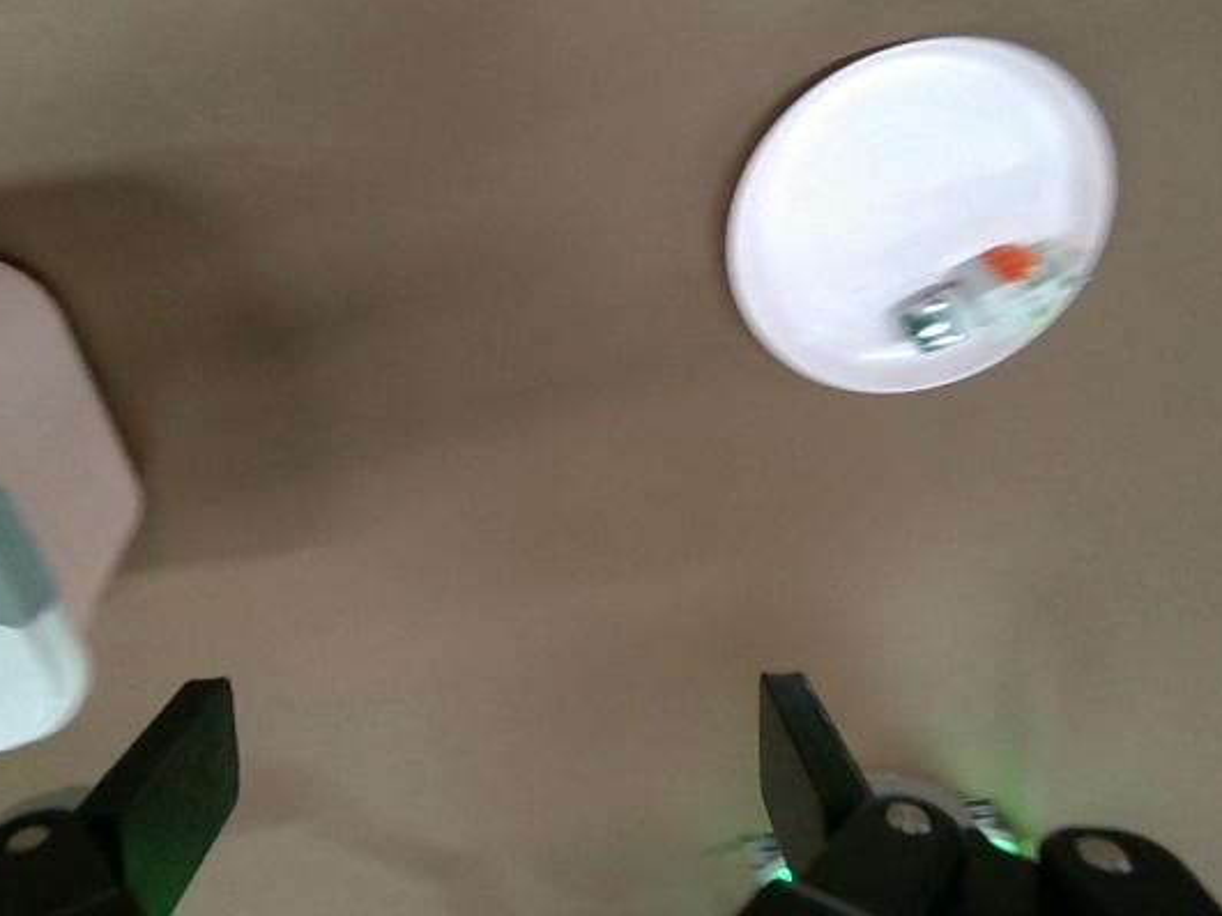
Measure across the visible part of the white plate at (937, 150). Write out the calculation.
Actual size ≈ 19.0 cm
Edges: (778, 356), (1063, 72)
Apparent size = √((1063 − 778)² + (356 − 72)²) = 402 px
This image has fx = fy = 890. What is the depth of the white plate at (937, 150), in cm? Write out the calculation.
Depth = focal length × actual size ÷ apparent size = 890 × 19.0 ÷ 402 = 42.1 cm
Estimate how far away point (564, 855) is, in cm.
71.6
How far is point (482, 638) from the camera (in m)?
0.603
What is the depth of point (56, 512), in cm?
43.1
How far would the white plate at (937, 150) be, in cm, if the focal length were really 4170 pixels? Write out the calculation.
Depth = focal length × actual size ÷ apparent size = 4170 × 19.0 ÷ 402 = 197.1 cm
